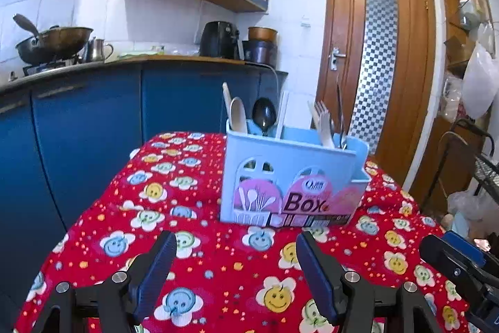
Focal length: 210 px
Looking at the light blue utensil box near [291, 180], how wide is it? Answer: 12.2 cm.
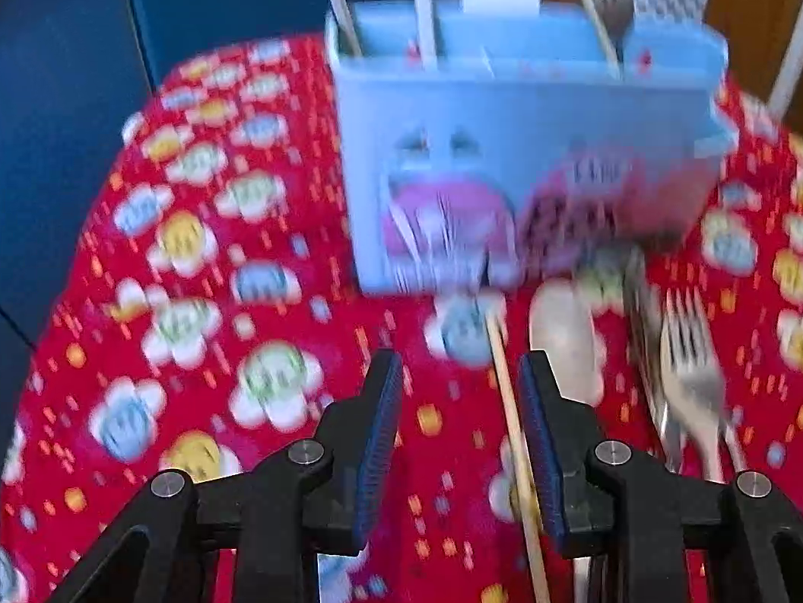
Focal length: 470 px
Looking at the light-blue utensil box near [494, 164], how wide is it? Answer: 12.1 cm.
